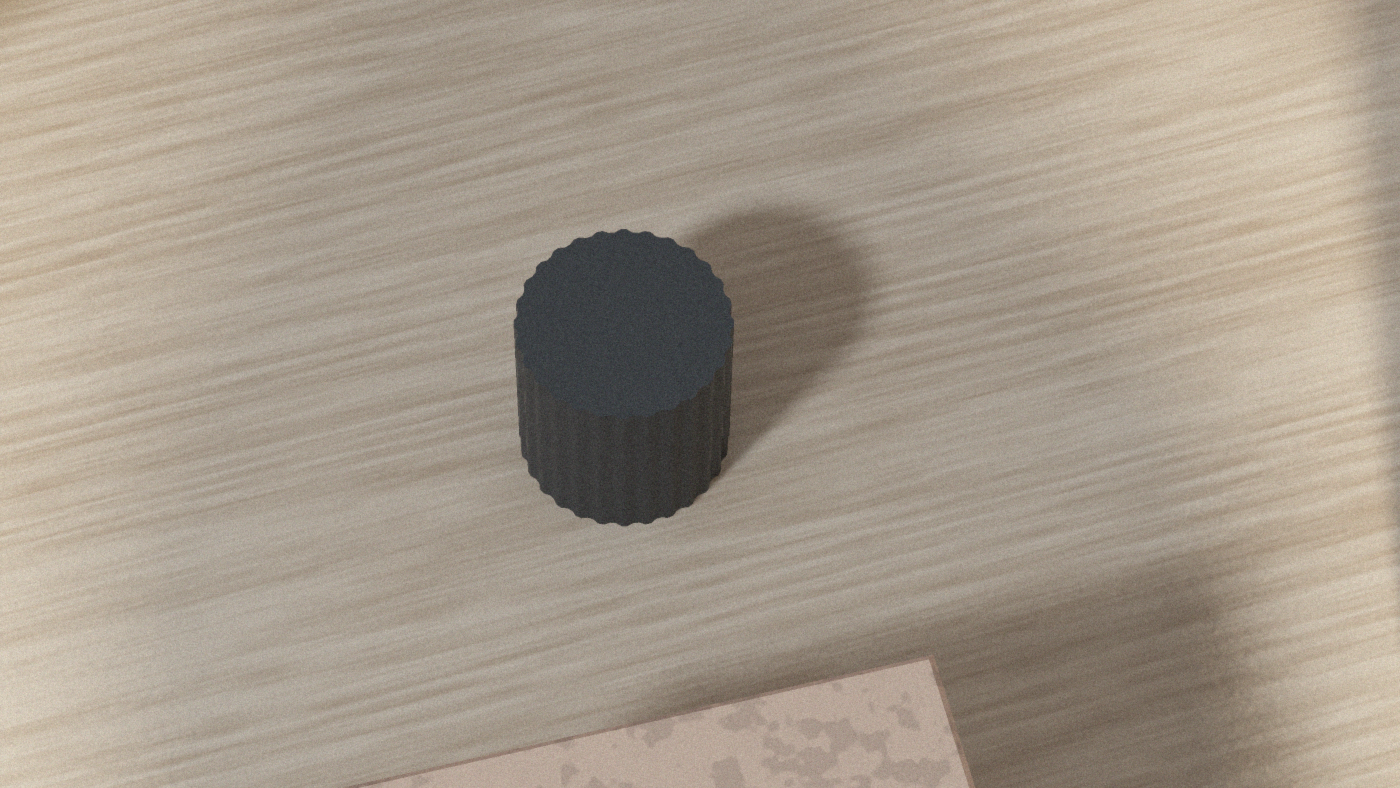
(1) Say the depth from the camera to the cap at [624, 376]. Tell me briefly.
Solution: Approximately 0.483 metres.
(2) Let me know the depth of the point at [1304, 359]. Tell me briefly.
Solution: About 0.517 metres from the camera.
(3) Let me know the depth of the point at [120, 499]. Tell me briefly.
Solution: About 0.505 metres.
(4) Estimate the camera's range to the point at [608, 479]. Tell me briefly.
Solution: Roughly 0.494 metres.
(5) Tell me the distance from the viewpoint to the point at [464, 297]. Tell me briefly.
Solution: Depth: 0.520 metres.
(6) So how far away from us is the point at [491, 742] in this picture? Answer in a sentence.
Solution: The depth is 0.489 metres.
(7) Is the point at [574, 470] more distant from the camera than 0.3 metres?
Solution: yep
